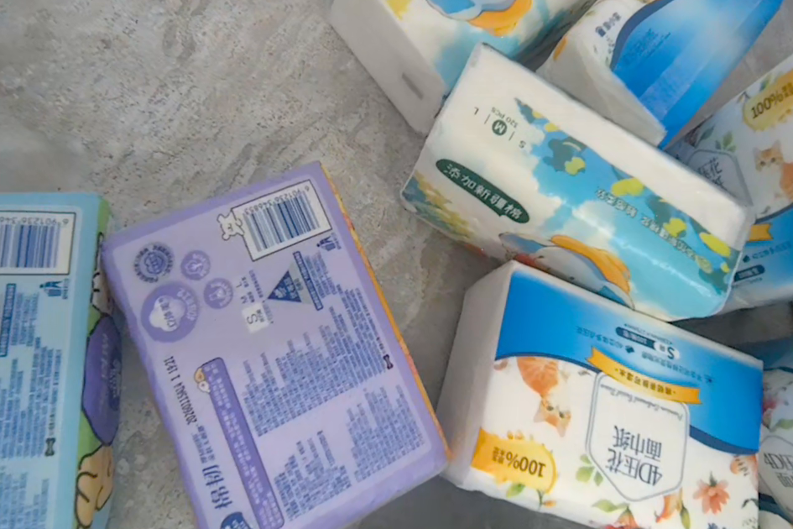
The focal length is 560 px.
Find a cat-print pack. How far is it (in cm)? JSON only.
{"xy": [601, 415], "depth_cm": 23.1}
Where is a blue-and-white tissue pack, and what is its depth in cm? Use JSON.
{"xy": [662, 37], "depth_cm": 27.1}
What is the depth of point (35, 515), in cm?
19.3
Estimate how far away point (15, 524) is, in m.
0.191
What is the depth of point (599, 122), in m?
0.247
